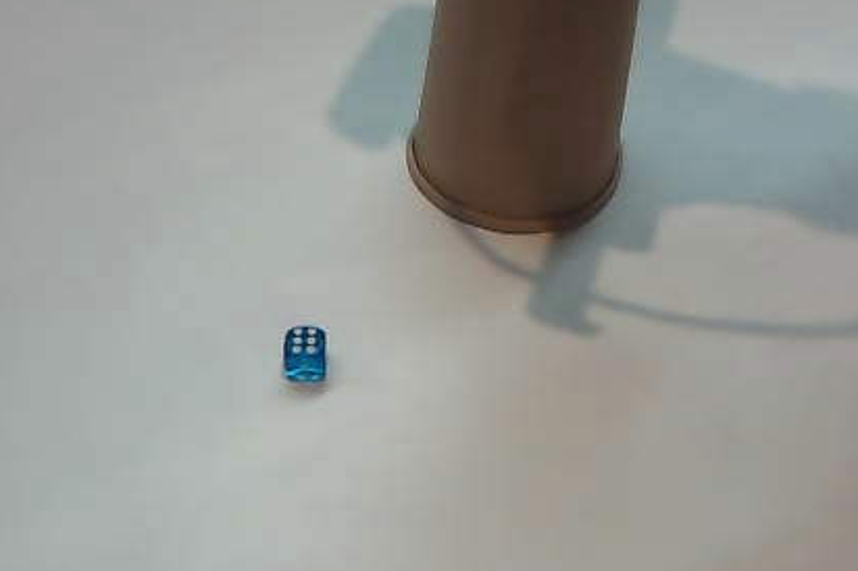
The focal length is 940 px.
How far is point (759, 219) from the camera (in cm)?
31.0
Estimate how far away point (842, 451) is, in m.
0.259
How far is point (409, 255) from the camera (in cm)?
29.6
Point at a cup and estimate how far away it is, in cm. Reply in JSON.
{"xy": [525, 78], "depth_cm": 26.4}
